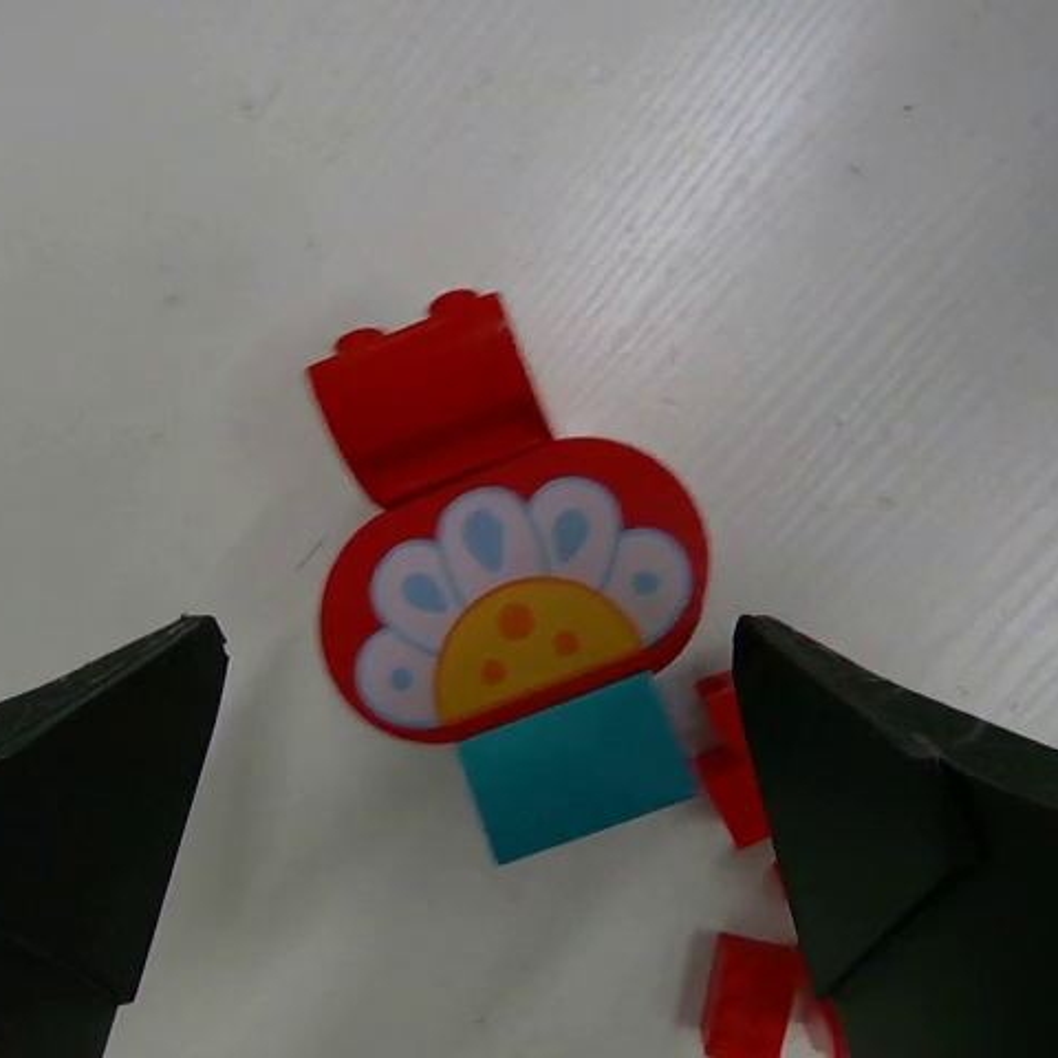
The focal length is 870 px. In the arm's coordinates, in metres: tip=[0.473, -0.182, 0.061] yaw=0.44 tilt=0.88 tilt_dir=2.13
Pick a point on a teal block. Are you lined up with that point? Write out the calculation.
Teal block: pixel (594, 761)
Where the gripper would land if lowered vertically: (470, 635)
Gap right in the image ≈ 0.021 m
Gap up in the image ≈ -0.016 m
Image right, in the arm's axes = (cos(yaw), sin(yaw)) = (cos(0.44), sin(0.44)) = (0.905, 0.426)
Image up, in the arm's axes = (-sin(yaw), cos(yaw)) = (-0.426, 0.905)
Move = gap right × image right + gap up × image up = 0.021 × (0.905, 0.426) + (-0.016) × (-0.426, 0.905) = (0.026, -0.006) m
Target = tip + move = (0.473, -0.182) + (0.026, -0.006) = (0.499, -0.188) m
Length of the move = √(0.026² + (-0.006)²) = 0.027 m
Lined up (within 0.02 m)? 0.027 ≥ 0.02, so no
